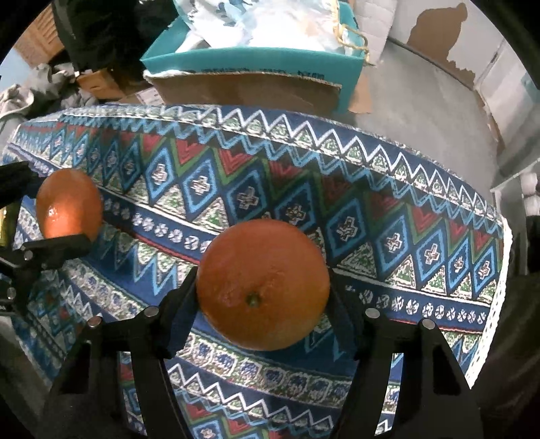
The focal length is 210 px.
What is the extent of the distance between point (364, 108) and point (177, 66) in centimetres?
34.3

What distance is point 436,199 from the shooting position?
0.114 m

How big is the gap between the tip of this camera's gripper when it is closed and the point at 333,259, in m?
0.048

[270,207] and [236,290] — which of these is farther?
[270,207]

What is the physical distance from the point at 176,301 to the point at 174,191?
0.092 metres

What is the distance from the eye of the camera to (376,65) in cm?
64.2

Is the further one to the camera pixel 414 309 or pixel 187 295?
pixel 414 309

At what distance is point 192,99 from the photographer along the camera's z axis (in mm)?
329

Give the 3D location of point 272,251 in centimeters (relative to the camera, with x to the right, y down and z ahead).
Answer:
(0.5, 1.4, 8.8)

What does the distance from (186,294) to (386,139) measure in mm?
167

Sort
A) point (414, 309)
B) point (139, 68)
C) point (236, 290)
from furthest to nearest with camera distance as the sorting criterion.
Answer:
point (139, 68) > point (414, 309) > point (236, 290)

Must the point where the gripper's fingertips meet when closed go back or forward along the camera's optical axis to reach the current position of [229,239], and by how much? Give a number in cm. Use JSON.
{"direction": "back", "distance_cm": 3.3}

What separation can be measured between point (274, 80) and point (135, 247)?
28.3cm

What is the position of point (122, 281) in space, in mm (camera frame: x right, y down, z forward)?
(-120, 55, 145)

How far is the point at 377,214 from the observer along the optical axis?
126 millimetres

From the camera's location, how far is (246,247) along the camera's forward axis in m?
0.090

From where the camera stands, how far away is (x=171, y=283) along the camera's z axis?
14.2 cm

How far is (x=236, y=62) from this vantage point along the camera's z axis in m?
0.234

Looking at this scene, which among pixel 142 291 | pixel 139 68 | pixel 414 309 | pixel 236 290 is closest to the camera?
pixel 236 290

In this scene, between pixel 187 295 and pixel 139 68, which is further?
pixel 139 68

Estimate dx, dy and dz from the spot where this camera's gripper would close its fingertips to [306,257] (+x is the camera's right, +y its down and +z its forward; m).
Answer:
(0.019, -0.019, -0.039)

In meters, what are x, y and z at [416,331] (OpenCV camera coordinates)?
(0.066, 0.048, 0.060)

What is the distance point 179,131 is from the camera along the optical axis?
141 millimetres

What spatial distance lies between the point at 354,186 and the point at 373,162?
0.075 feet

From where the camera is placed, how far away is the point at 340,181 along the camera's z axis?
130 mm

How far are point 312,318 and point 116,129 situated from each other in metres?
0.222

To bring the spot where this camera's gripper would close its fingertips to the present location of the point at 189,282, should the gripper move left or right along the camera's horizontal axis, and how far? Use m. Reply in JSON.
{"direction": "left", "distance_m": 0.038}
